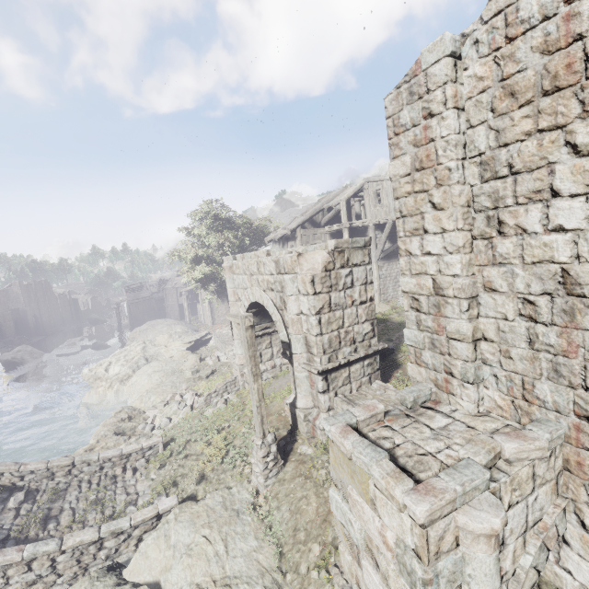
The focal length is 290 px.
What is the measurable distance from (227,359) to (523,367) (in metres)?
17.4

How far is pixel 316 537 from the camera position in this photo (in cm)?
656

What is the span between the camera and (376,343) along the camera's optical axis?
10.2m

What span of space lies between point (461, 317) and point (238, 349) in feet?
36.8

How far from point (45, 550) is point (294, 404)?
22.9 feet

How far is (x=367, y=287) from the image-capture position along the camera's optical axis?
9.80 meters

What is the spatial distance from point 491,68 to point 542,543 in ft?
21.7

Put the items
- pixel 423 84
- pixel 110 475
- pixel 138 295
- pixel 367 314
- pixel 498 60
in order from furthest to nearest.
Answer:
pixel 138 295
pixel 110 475
pixel 367 314
pixel 423 84
pixel 498 60

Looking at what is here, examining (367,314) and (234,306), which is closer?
(367,314)

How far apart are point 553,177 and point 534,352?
7.78 feet

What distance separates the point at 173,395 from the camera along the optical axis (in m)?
15.8

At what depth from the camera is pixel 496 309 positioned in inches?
181

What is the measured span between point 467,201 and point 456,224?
1.32 feet

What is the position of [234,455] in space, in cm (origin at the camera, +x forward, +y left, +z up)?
(991, 203, -541)

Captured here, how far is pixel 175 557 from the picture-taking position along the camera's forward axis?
701 centimetres

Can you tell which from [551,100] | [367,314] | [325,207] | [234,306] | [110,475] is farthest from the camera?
[325,207]

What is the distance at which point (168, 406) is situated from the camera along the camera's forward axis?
49.6 ft

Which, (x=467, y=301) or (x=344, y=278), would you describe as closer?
(x=467, y=301)

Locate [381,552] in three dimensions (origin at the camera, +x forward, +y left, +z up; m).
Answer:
(3.96, -1.17, -3.47)

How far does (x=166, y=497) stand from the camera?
9344mm

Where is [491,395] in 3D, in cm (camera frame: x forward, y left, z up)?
(490, -329, -168)

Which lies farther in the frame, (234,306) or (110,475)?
(234,306)

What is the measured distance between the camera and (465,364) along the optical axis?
193 inches
